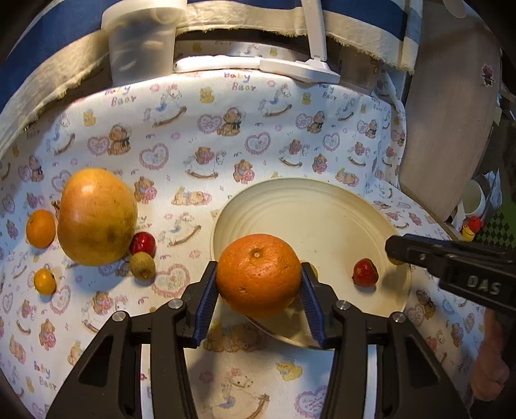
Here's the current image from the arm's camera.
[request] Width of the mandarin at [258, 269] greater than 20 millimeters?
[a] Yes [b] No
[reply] [a] Yes
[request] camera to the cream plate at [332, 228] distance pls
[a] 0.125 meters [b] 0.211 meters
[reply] [b] 0.211 meters
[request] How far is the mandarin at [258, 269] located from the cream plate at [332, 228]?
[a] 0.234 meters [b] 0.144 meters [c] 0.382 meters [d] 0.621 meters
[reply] [b] 0.144 meters
